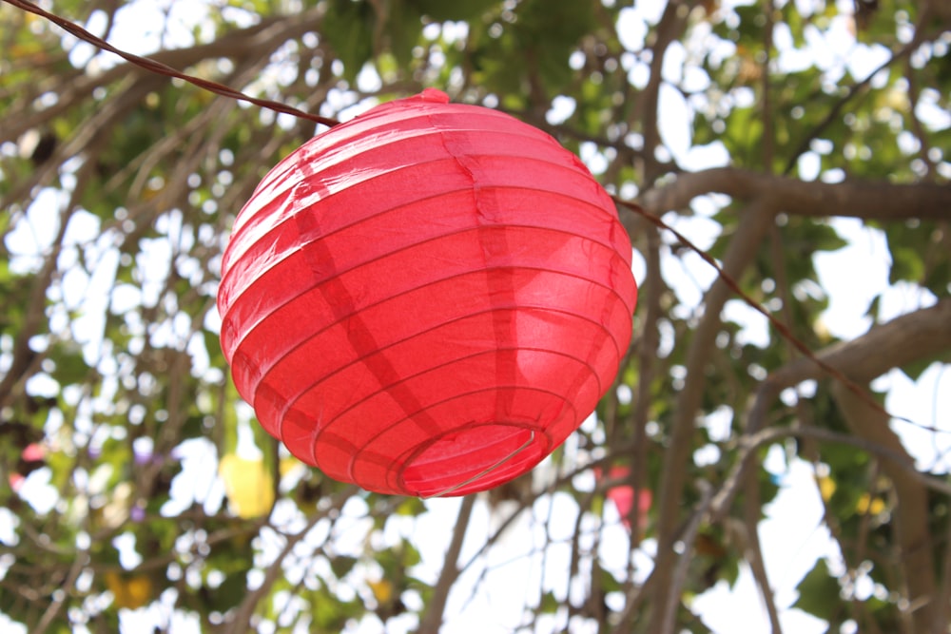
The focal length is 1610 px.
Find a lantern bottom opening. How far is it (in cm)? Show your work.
Position in the image: (474, 459)
Endpoints: (401, 478), (546, 440)
Span in pixels = sqrt((546 - 401)^2 + (478 - 440)^2) = 150 px
True span: about 7.5 cm
Depth = focal length * true span / span in pixels = 1610 * 7.5 / 150 = 80.5 cm
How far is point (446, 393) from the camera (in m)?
0.713
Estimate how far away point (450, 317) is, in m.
0.693
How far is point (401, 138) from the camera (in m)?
0.720
